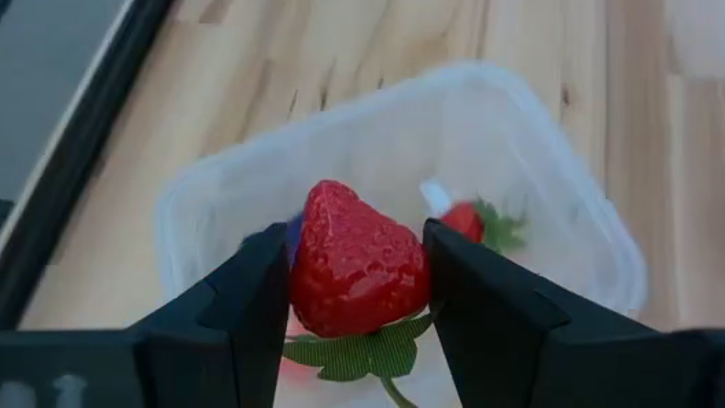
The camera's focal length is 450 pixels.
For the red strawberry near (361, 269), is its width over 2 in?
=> nope
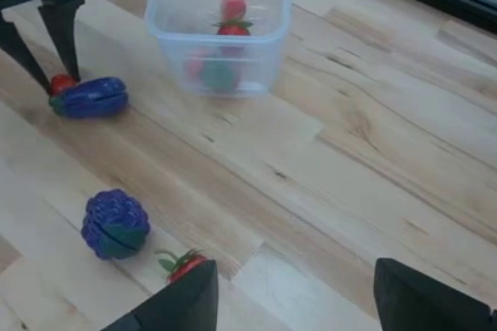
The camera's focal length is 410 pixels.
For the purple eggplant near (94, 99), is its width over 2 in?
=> nope
